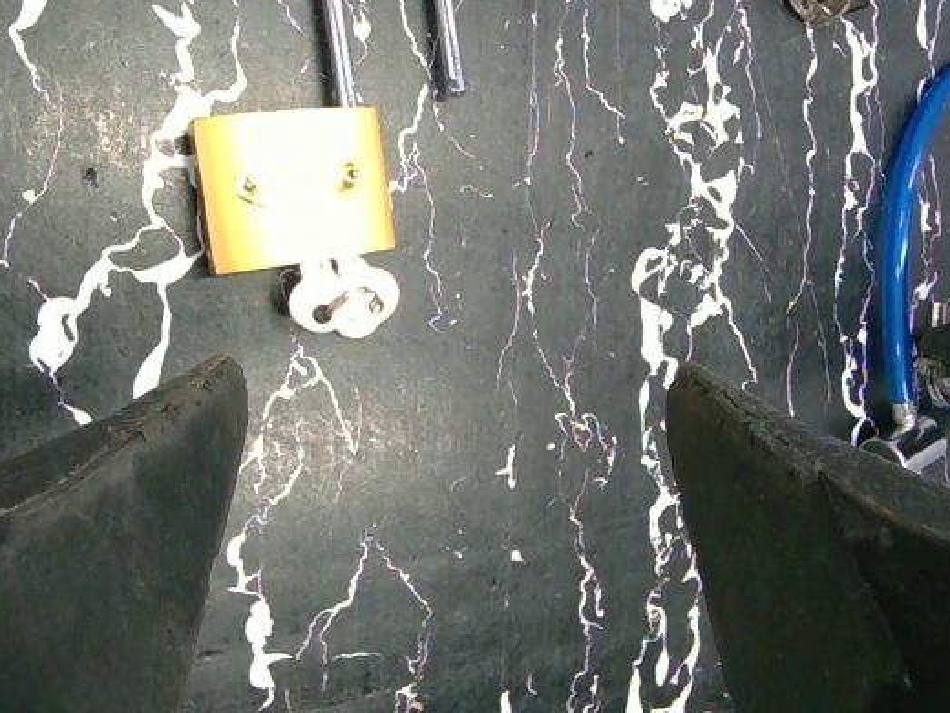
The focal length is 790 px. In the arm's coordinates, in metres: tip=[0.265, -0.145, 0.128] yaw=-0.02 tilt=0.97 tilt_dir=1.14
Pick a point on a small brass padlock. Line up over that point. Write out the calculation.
Small brass padlock: pixel (289, 163)
Where the gripper would land: (273, 330)
Error right in the image ≈ -0.001 m
Error up in the image ≈ 0.050 m
Image right, in the arm's axes = (cos(yaw), sin(yaw)) = (cos(-0.02), sin(-0.02)) = (1.000, -0.020)
Image up, in the arm's axes = (-sin(yaw), cos(yaw)) = (0.020, 1.000)
Move = error right × image right + error up × image up = -0.001 × (1.000, -0.020) + 0.050 × (0.020, 1.000) = (0.000, 0.050) m
New position = tip + move = (0.265, -0.145) + (0.000, 0.050) = (0.265, -0.095) m
Distance to move = √(0.000² + 0.050²) = 0.050 m
Lined up before the move (within 0.02 m)? 0.050 ≥ 0.02, so no
